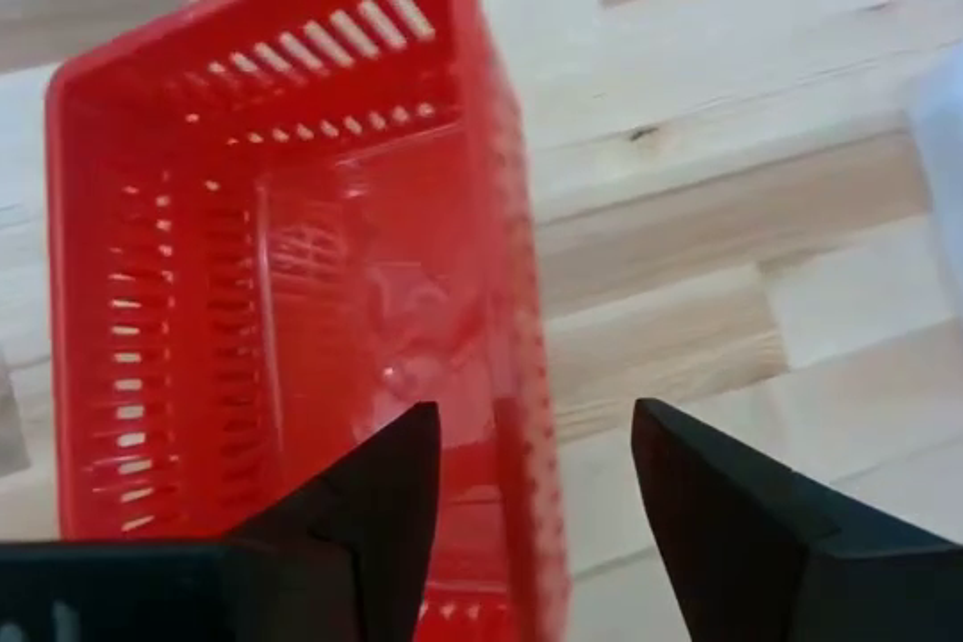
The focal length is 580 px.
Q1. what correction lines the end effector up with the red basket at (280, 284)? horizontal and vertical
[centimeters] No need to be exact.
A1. left by 8; up by 0

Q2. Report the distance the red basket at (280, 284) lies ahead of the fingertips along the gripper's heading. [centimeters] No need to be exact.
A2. 9

